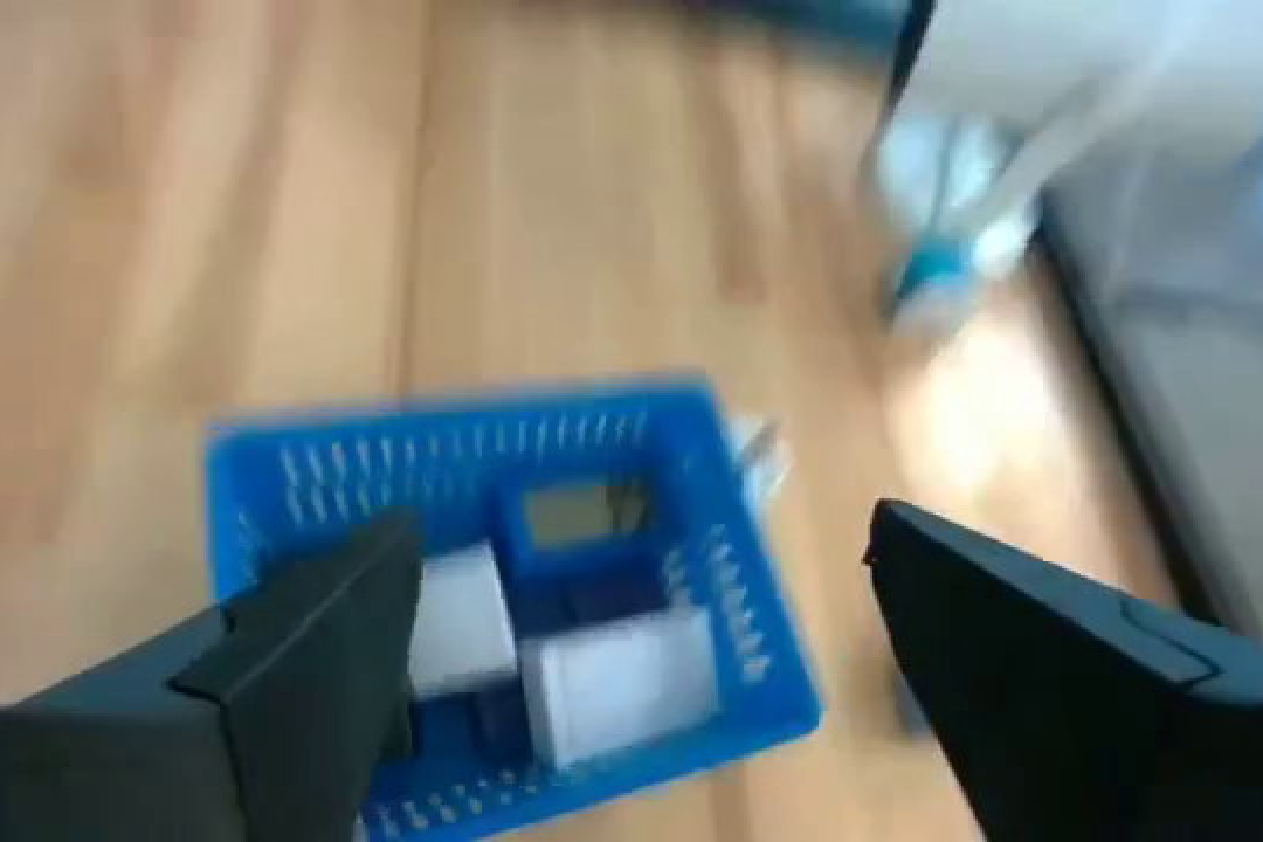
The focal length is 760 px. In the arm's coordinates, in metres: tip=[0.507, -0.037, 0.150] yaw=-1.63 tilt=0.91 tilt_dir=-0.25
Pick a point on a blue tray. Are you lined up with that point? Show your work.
Blue tray: pixel (314, 478)
Going straight down, the gripper lands at: (516, 699)
Gap right in the image ≈ -0.064 m
Gap up in the image ≈ 0.055 m
Image right, in the arm's axes = (cos(yaw), sin(yaw)) = (cos(-1.63), sin(-1.63)) = (-0.059, -0.998)
Image up, in the arm's axes = (-sin(yaw), cos(yaw)) = (0.998, -0.059)
Move = gap right × image right + gap up × image up = -0.064 × (-0.059, -0.998) + 0.055 × (0.998, -0.059) = (0.059, 0.061) m
Goal = tip + move = (0.507, -0.037) + (0.059, 0.061) = (0.566, 0.024) m
Distance to move = √(0.059² + 0.061²) = 0.085 m
Lined up (within 0.02 m)? 0.085 ≥ 0.02, so no
